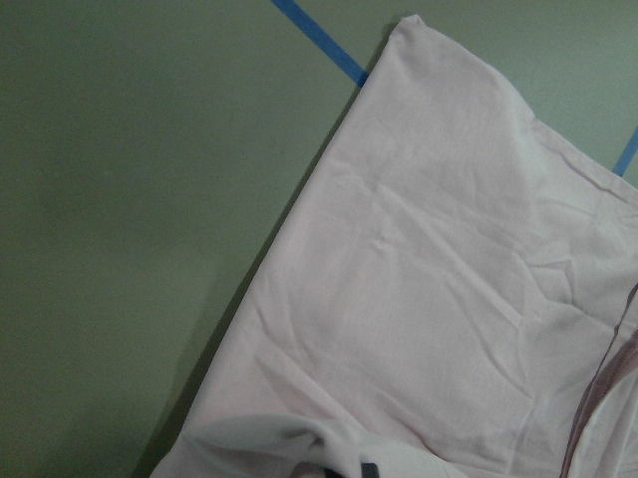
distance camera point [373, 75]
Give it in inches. 10.9 in
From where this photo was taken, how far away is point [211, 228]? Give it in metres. 0.246 m
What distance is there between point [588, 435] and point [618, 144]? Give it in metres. 0.209 m
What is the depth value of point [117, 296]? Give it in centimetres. 23.0 cm
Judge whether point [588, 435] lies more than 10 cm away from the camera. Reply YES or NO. YES
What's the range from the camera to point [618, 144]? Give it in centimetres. 33.9 cm
